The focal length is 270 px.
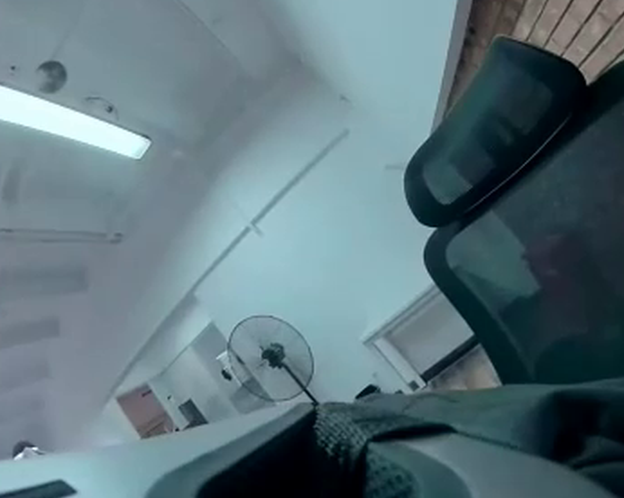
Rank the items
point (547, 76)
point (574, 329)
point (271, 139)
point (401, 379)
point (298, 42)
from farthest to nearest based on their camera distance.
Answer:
point (271, 139) > point (298, 42) > point (401, 379) > point (574, 329) > point (547, 76)

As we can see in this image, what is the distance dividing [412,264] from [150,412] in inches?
181.08

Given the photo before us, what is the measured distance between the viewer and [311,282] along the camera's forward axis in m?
2.362

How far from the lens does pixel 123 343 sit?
3143 millimetres

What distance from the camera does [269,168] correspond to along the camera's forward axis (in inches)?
98.82

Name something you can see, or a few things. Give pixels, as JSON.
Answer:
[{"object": "bag", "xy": [612, 448]}, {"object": "strap", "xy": [350, 455]}]

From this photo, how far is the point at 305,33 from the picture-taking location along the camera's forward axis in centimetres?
171.1

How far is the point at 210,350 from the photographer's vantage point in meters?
3.240

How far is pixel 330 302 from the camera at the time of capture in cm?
229.7

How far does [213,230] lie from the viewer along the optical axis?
2.689 m

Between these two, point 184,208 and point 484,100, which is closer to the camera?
point 484,100

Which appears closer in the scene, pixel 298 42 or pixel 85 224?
pixel 298 42

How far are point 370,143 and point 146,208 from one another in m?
2.616

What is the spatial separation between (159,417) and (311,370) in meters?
3.358

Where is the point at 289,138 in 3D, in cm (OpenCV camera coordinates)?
(-21.5, -104.1, 245.7)

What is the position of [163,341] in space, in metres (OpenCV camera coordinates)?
(-1.966, 1.199, 3.219)

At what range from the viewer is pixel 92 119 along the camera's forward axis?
1.433 metres

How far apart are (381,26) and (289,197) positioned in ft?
5.315
